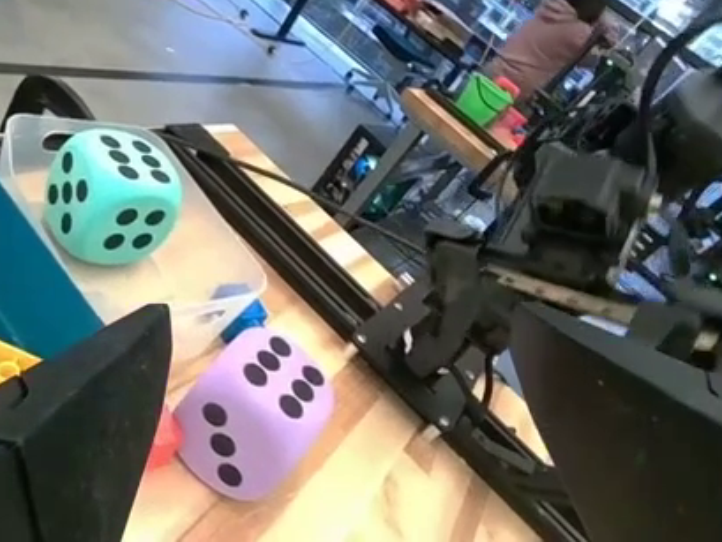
> The cyan die at column 112, row 195: still ahead of the fingertips after they advance 120 millimeters in the direction they face?
yes
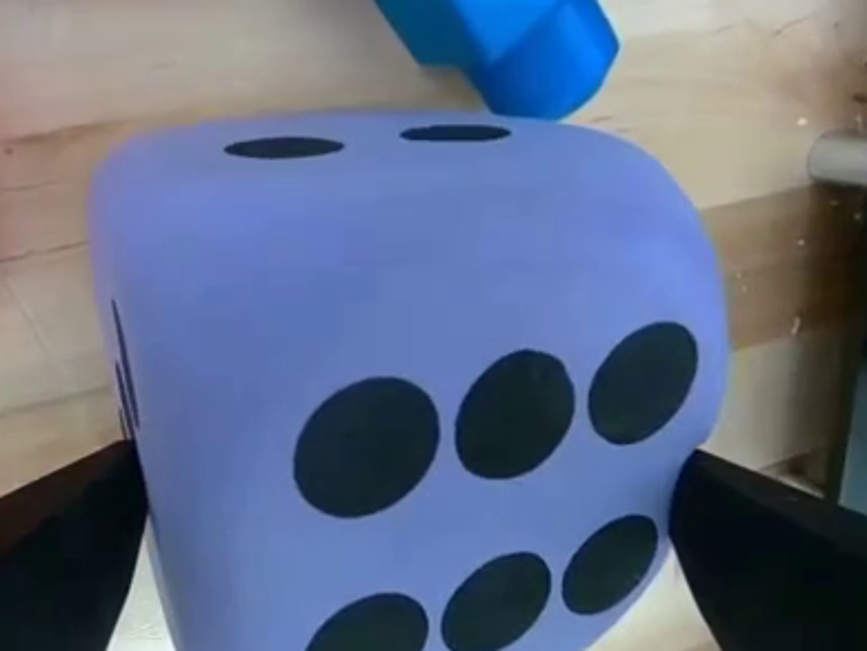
> The blue brick: still ahead of the fingertips after they advance 66 millimeters in the direction they face?
no
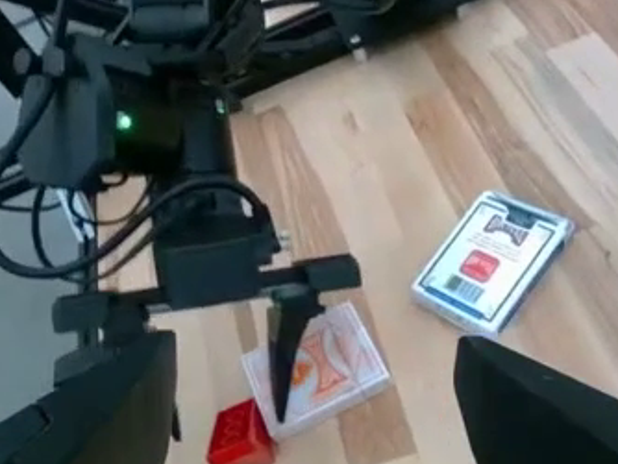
> The white card pack at column 315, row 368: still ahead of the fingertips after they advance 120 millimeters in the direction they face?
yes
